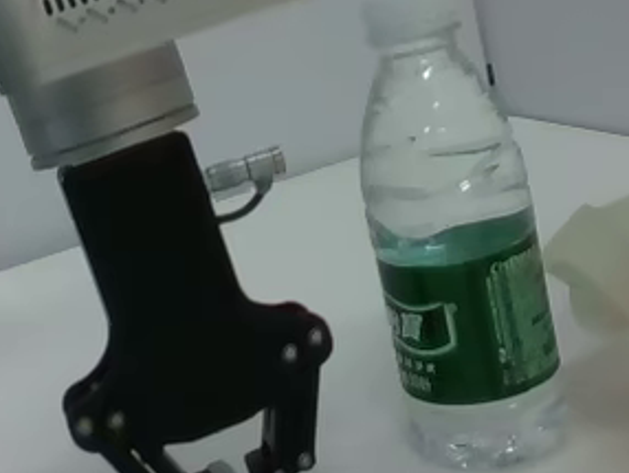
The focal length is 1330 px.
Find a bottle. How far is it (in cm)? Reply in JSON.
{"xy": [460, 260], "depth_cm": 46.9}
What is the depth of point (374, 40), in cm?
47.6
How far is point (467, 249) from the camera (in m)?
0.468
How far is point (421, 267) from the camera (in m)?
0.474
